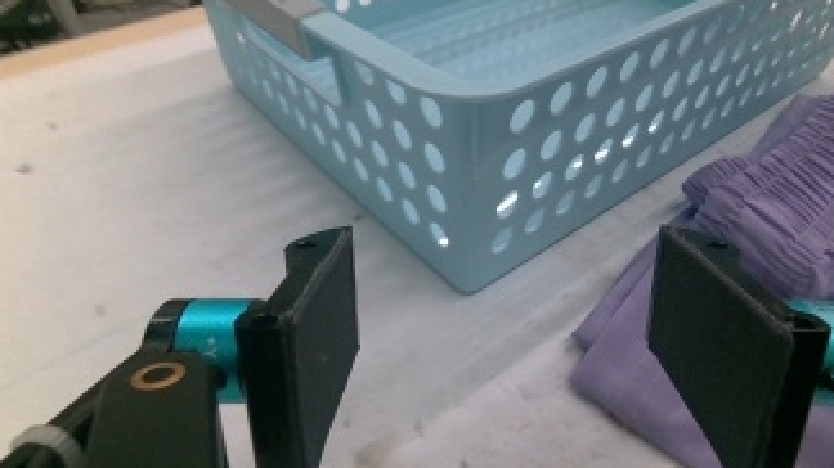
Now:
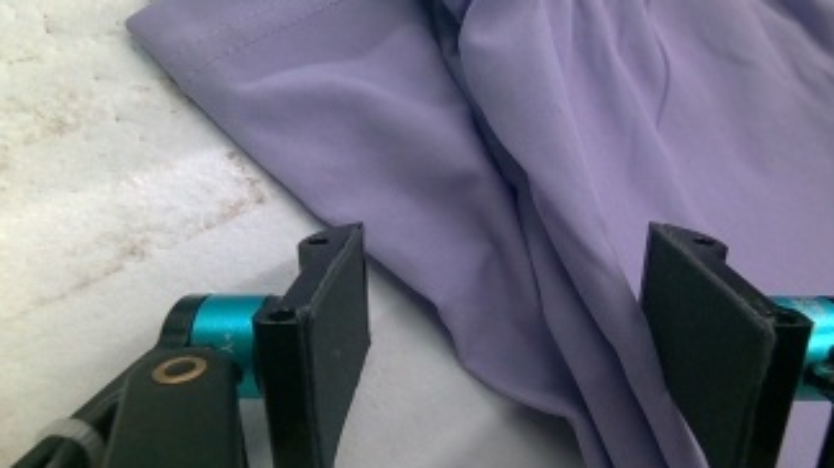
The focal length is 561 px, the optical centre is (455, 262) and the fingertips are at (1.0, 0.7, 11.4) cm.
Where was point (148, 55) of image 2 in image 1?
[589, 399]
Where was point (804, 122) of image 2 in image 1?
out of view
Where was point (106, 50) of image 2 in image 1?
[562, 402]
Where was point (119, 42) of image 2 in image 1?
[566, 393]
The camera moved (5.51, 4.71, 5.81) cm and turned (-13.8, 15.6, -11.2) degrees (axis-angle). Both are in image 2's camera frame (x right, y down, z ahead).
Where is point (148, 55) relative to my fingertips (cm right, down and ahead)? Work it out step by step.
In image 1: (589, 399)
Lens distortion: small
With the camera's turn undone = (589, 399) rotated by (13.8, -15.6, 11.2) degrees = (418, 267)
Shift in x = 418 - 148 = 270 px
Pixels from centre = 418 - 455 = -37 px
Depth = (focal length · move right - pixels from centre · move ahead) / shift = (561 · 5.51 - (-37) · 5.81) / 270 = (3091.11 - (-214.97)) / 270 = 3306.08 / 270 = 12.2 cm
Right of the camera ≈ -6.8 cm
Down from the camera ≈ -4.6 cm
From the fingertips = (right, down, depth) - fingertips = (-6.8, -4.6, 12.2) - (1.0, 0.7, 11.4) = (-7.8, -5.3, 0.8) cm
Between the fingers? no
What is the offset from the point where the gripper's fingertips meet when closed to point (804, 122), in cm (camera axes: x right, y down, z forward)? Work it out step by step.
In image 1: out of view, so can't triangulate
Depth by eye ≈ 18.1 cm
Right of the camera ≈ 11.4 cm
Down from the camera ≈ -4.6 cm
From the fingertips = (right, down, depth) - fingertips = (11.4, -4.6, 18.1) - (1.0, 0.7, 11.4) = (10.4, -5.3, 6.7) cm
Between the fingers? no
